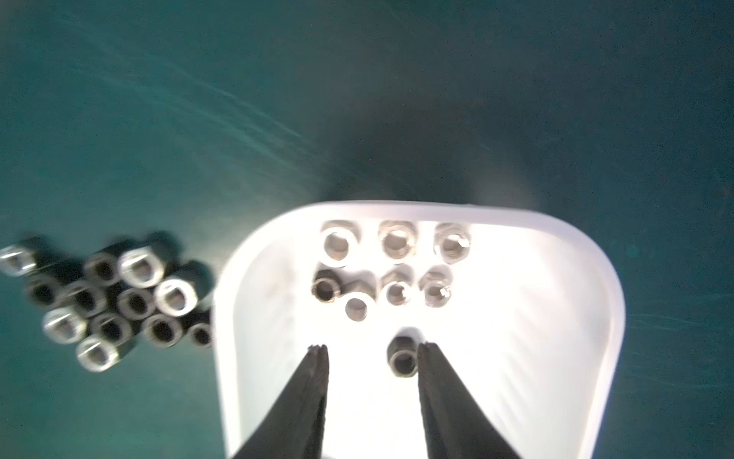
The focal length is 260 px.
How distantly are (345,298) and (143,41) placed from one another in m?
0.17

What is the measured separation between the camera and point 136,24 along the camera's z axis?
136 mm

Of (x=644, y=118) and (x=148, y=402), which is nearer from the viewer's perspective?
(x=644, y=118)

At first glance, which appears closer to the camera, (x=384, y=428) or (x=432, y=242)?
(x=432, y=242)

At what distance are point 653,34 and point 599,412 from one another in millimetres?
179

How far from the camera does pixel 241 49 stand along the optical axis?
13.8 centimetres

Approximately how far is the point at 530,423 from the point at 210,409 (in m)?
0.22

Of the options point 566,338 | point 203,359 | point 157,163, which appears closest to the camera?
point 566,338

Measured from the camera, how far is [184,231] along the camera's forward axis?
0.529 feet

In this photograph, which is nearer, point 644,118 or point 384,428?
point 644,118

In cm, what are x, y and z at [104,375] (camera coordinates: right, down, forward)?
(-18.8, 10.1, 18.5)

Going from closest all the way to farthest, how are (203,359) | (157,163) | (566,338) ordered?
(566,338), (157,163), (203,359)

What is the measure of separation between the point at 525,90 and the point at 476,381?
0.17 m

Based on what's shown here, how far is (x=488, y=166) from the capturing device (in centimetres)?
15.1

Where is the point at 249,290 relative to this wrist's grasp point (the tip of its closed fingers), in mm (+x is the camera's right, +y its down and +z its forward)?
(-52, -23, 20)

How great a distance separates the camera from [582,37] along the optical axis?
0.14 m

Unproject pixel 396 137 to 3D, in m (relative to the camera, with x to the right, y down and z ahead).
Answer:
(0.018, -0.046, 0.147)

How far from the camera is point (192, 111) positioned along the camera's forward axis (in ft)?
0.48

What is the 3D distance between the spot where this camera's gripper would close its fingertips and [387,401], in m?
0.11

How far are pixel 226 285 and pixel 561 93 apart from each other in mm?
190

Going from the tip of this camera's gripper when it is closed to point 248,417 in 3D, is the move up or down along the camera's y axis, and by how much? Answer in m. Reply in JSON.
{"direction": "down", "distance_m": 0.035}

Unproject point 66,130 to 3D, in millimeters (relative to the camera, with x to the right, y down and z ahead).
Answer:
(-173, -50, 148)

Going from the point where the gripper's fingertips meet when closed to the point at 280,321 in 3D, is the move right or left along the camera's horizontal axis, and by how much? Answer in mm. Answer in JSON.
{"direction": "left", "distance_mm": 53}

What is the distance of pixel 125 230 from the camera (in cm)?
16.2

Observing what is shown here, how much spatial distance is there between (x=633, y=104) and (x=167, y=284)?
0.29 meters

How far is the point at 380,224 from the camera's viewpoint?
152 mm

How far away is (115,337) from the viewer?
0.17 meters
